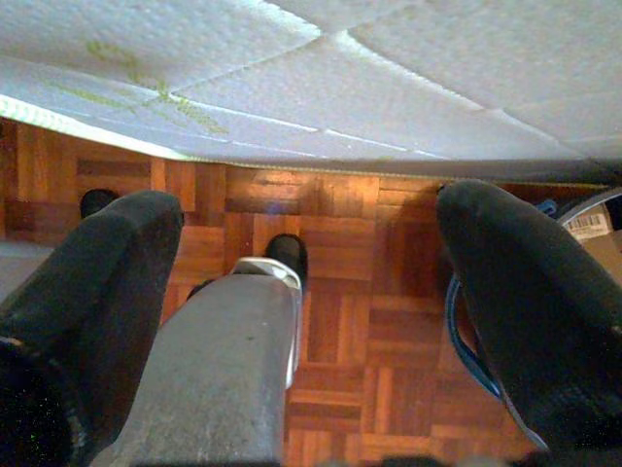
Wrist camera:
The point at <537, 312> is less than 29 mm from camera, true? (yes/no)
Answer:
no
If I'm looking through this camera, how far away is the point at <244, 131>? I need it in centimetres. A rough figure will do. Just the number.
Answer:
30
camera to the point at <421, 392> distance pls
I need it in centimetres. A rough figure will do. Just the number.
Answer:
67
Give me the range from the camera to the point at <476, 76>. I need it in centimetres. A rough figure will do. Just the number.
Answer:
14
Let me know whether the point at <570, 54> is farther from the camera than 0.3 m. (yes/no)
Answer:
no
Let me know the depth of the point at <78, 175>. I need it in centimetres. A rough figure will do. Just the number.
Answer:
63
